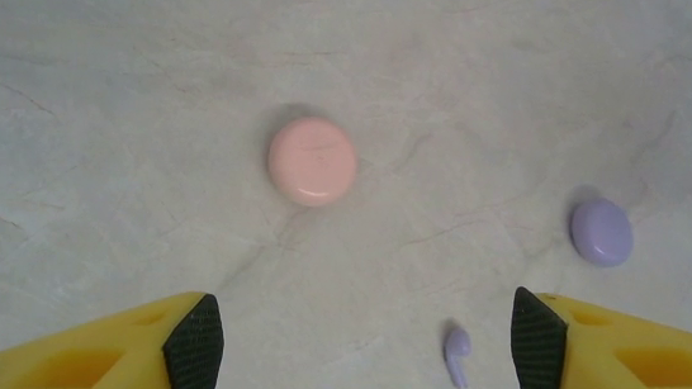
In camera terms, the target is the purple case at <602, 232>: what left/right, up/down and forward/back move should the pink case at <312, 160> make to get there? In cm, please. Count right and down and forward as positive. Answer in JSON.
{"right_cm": 19.7, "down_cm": 5.6, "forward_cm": 7.9}
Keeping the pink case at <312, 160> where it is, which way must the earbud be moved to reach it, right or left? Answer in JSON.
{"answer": "left"}
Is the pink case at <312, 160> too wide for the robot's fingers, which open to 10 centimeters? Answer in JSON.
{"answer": false}
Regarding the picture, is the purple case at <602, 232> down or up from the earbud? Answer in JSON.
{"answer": "up"}
